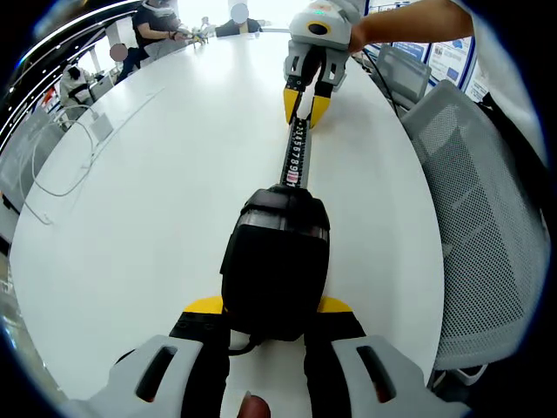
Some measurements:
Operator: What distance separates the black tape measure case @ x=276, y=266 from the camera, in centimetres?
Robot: 6.3 centimetres.
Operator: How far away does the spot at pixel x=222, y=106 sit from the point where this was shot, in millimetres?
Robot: 278 millimetres.
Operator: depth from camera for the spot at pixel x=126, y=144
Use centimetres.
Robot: 23.9 centimetres.
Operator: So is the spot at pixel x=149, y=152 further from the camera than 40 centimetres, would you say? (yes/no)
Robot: No.
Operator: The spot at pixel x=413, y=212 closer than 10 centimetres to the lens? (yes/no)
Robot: No.
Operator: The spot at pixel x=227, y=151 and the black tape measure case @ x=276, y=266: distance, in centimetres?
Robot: 19.1 centimetres.
